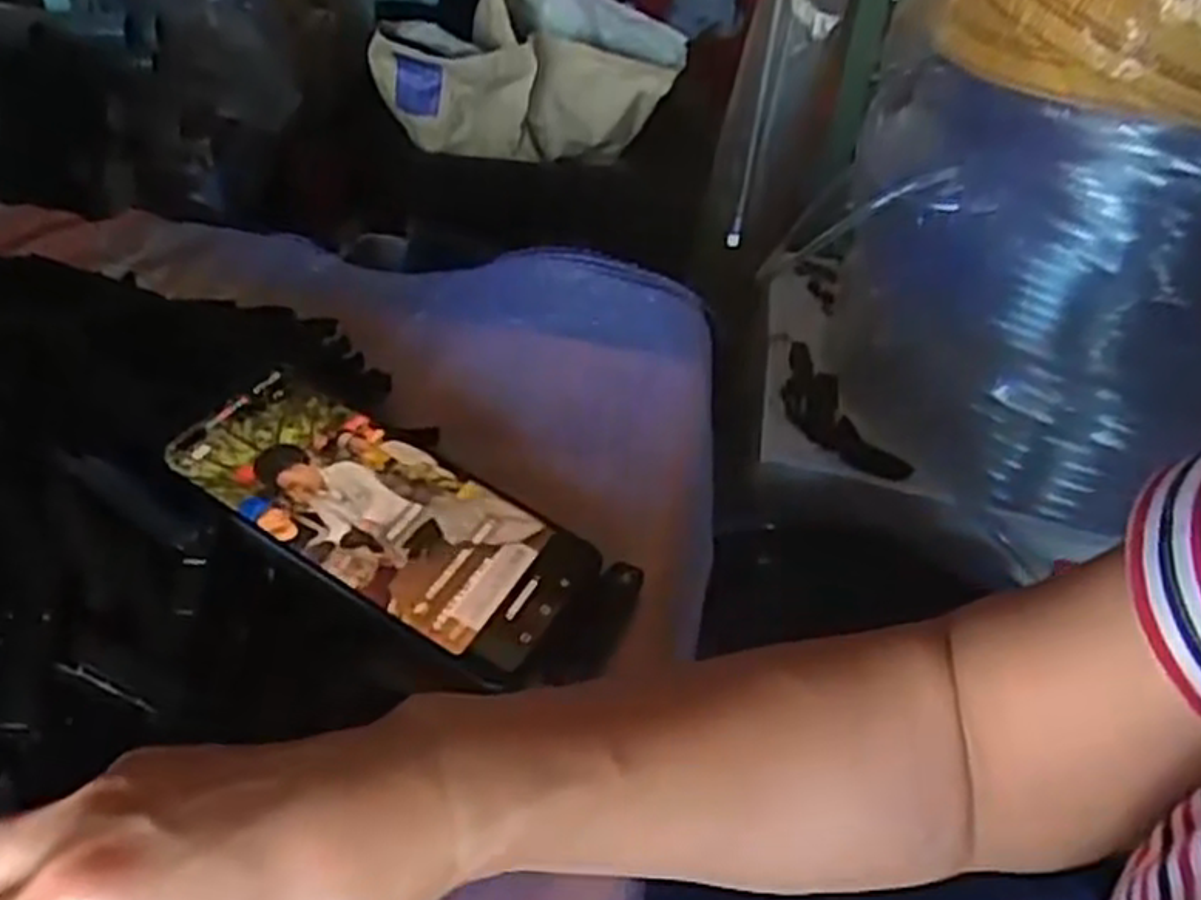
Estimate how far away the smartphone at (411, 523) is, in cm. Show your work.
Edges: (208, 416), (559, 622)
Actual size across the line of sight ≈ 15.5 cm
Size in the image = √((559 - 208)² + (622 - 416)²) = 407 px
Focal length ≈ 1030 px
Depth = focal length · actual size / size in the image = 1030 · 15.5 / 407 = 39.2 cm
